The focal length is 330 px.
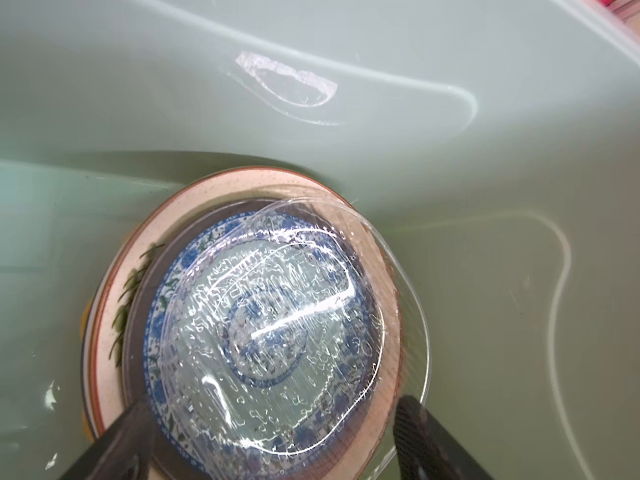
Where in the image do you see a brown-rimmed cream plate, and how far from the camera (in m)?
(144,237), 0.150 m

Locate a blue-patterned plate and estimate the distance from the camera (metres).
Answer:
[153, 338], 0.157 metres

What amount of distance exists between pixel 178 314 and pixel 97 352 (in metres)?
0.040

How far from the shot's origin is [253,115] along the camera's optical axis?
147 millimetres

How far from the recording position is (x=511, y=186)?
18.6cm

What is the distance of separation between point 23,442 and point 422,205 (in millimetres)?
267

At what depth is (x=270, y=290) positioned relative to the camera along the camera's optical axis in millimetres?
201

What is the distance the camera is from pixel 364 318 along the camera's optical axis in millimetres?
225

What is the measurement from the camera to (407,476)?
9.3 cm

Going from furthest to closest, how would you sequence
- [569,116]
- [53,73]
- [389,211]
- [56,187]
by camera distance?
[389,211] → [56,187] → [569,116] → [53,73]

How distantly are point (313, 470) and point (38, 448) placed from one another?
0.498ft

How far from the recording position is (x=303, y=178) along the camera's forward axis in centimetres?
19.9

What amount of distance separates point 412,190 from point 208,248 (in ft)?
0.453

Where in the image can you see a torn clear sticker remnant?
[286,80]

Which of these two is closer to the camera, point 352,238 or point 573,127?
point 573,127

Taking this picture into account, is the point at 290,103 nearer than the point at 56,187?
Yes

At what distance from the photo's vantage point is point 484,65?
0.130m

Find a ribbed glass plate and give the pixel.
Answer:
(286, 322)

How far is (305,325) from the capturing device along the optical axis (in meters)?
0.213

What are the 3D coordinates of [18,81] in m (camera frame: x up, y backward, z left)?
(0.057, -0.110, 0.116)

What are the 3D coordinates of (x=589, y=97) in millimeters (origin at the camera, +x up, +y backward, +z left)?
(54, -148, -108)
